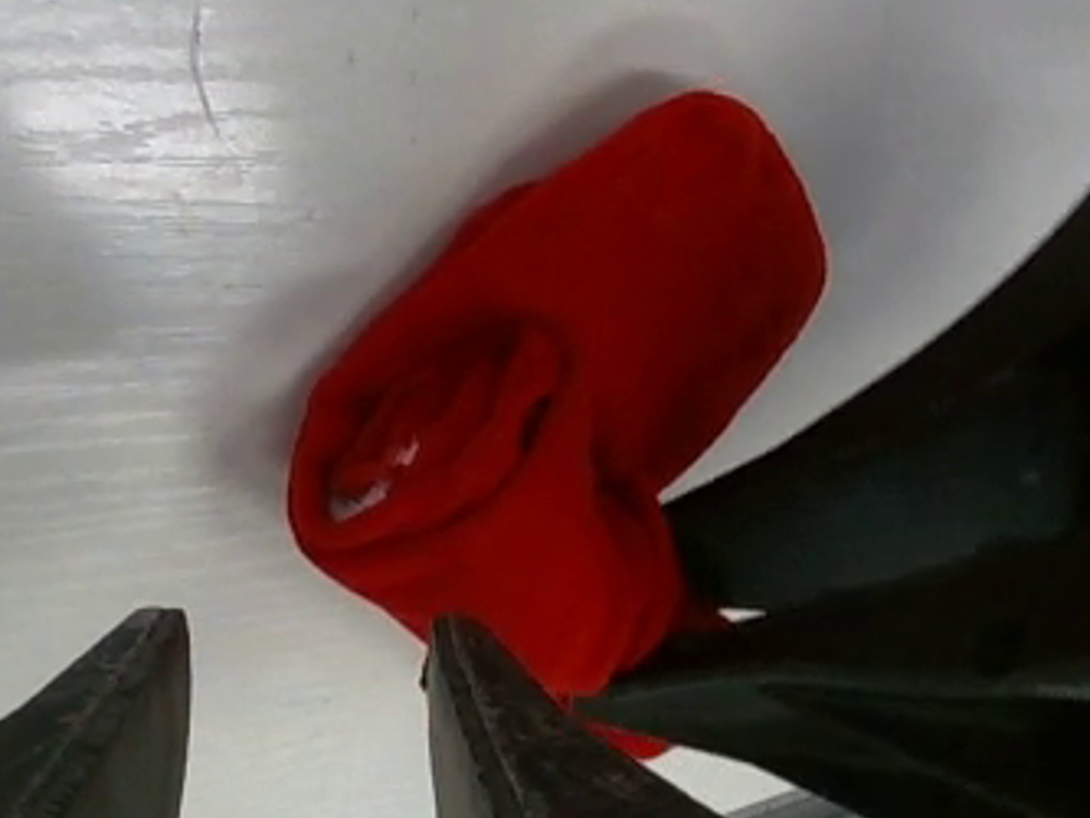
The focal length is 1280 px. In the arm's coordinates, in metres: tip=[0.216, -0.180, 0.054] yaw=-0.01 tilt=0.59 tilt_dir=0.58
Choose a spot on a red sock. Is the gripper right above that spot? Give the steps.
Red sock: pixel (495, 440)
Going straight down, the gripper lands at: (153, 448)
Offset right in the image ~ 0.038 m
Offset up in the image ~ 0.005 m
Image right, in the arm's axes = (cos(yaw), sin(yaw)) = (cos(-0.01), sin(-0.01)) = (1.000, -0.010)
Image up, in the arm's axes = (-sin(yaw), cos(yaw)) = (0.010, 1.000)
Move = offset right * image right + offset up * image up = 0.038 * (1.000, -0.010) + 0.005 * (0.010, 1.000) = (0.038, 0.005) m
Goal = tip + move = (0.216, -0.180) + (0.038, 0.005) = (0.254, -0.175) m
Length of the move = sqrt(0.038**2 + 0.005**2) = 0.038 m
Lined up (within 0.02 m)? 0.038 >= 0.02, so no
